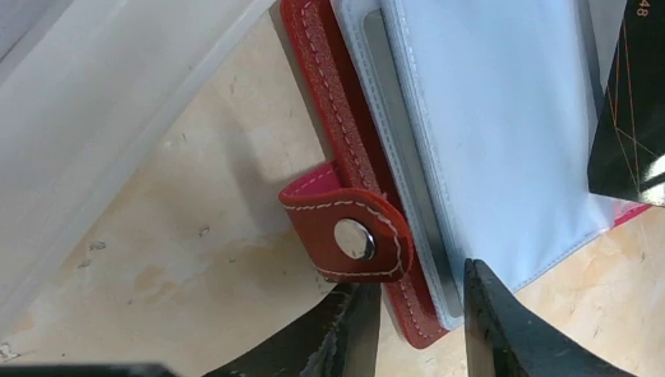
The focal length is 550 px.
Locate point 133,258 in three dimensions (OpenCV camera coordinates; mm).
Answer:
(-45, 16, 133)

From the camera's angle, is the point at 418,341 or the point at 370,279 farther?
the point at 418,341

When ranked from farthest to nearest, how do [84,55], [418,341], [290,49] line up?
1. [418,341]
2. [290,49]
3. [84,55]

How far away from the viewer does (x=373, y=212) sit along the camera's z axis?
122mm

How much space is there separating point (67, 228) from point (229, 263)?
50 mm

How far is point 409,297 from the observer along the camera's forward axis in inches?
5.98

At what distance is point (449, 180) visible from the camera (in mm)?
140

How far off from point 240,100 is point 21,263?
59mm

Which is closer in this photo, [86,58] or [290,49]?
[86,58]

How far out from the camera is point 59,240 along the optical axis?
95 millimetres

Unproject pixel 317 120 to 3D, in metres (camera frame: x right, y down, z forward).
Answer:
(-0.003, -0.017, 0.140)

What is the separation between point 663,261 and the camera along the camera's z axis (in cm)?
19.6

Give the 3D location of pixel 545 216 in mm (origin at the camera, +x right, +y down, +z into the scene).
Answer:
(63, 8, 155)

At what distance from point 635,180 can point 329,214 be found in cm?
9.4

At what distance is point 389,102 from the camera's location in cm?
13.4

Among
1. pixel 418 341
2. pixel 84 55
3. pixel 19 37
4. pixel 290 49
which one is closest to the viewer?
pixel 84 55

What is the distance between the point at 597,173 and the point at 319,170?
0.085 meters

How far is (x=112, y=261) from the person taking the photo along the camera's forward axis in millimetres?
132

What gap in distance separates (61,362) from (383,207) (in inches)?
3.16

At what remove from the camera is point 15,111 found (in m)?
0.080

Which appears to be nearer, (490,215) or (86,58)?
(86,58)

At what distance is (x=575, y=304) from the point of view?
0.603 ft

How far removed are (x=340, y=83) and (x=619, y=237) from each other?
4.77 inches
